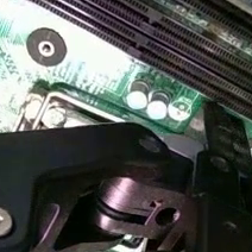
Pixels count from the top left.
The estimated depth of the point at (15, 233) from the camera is 7 cm.
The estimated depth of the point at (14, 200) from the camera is 8 cm.
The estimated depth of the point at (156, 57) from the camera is 14 cm.
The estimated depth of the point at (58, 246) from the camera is 11 cm.
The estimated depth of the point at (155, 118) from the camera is 15 cm.
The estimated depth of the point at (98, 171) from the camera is 10 cm.
